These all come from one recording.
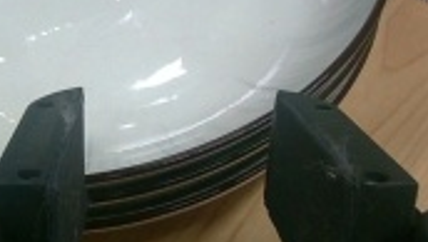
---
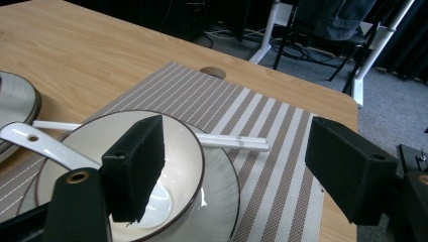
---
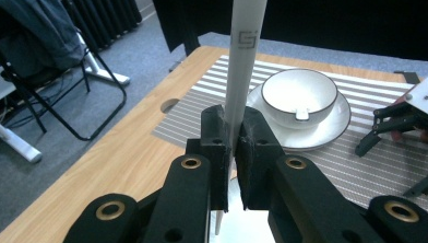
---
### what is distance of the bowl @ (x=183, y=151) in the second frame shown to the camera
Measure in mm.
187 mm

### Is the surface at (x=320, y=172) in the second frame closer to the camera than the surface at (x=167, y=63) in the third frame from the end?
yep

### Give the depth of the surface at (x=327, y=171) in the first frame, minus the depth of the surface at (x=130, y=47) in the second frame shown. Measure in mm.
-358 mm

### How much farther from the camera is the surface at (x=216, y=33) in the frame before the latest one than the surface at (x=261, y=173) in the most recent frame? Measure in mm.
1951 mm

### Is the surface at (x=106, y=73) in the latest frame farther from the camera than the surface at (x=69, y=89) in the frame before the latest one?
yep

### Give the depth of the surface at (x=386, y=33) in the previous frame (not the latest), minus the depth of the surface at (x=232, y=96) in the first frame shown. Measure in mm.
1215 mm

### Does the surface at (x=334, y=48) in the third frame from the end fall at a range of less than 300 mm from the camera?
yep

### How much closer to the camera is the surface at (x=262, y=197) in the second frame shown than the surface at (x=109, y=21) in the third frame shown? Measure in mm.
1902 mm

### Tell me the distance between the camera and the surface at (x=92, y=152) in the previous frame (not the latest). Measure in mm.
184 mm

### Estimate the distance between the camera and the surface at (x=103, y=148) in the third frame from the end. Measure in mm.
157 mm

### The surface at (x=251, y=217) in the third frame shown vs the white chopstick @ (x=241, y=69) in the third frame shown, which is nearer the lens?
the white chopstick @ (x=241, y=69) in the third frame shown

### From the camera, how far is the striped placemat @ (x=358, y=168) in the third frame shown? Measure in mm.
355 mm

